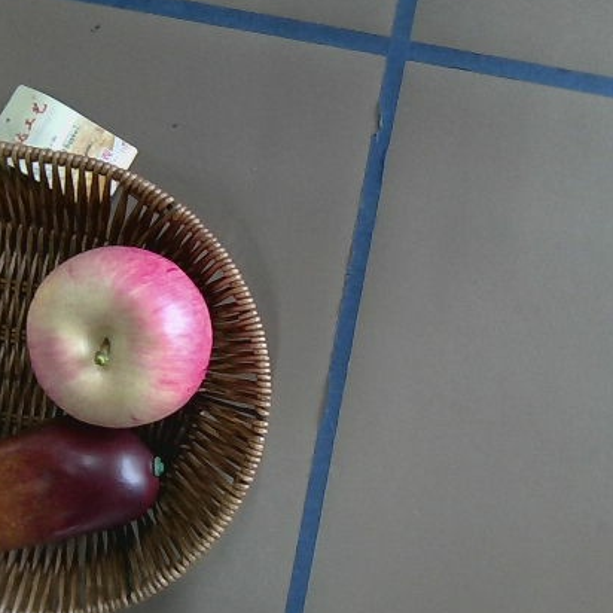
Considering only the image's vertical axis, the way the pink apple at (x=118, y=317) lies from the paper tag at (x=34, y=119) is down.
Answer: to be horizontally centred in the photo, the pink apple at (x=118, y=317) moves right.
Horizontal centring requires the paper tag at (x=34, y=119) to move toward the right.
